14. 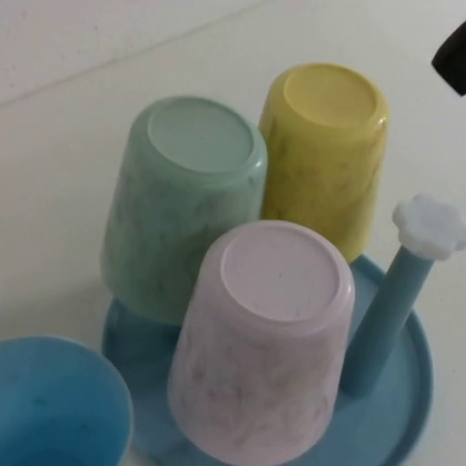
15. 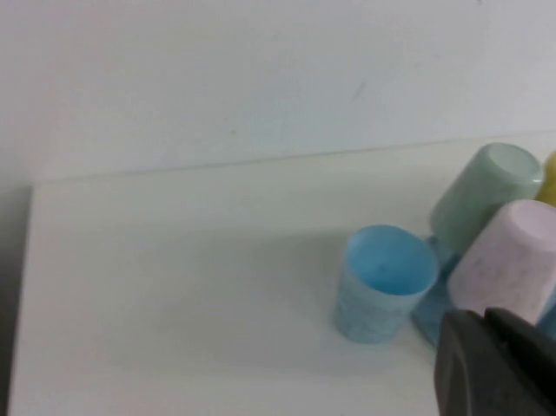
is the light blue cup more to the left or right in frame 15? Right
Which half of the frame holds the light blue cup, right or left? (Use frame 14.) Left
